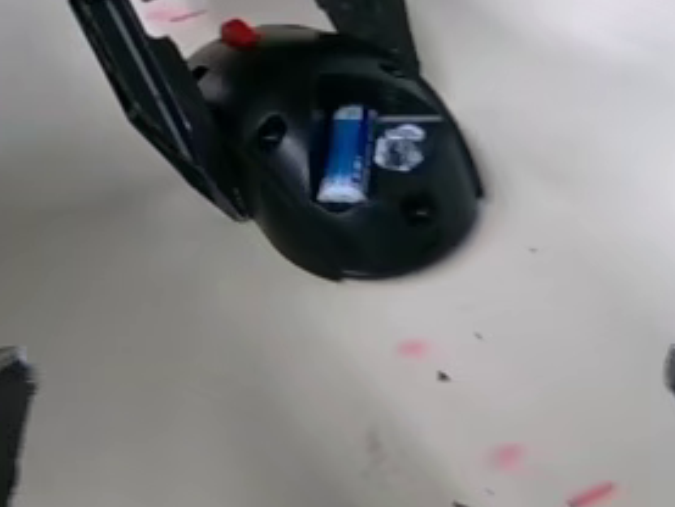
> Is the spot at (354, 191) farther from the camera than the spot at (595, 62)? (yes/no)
No
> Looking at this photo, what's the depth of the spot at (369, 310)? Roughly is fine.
23 cm, roughly.
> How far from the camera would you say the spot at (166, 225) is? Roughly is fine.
Depth: 25 cm.
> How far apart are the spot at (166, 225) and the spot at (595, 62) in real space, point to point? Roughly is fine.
Best guess: 14 cm.
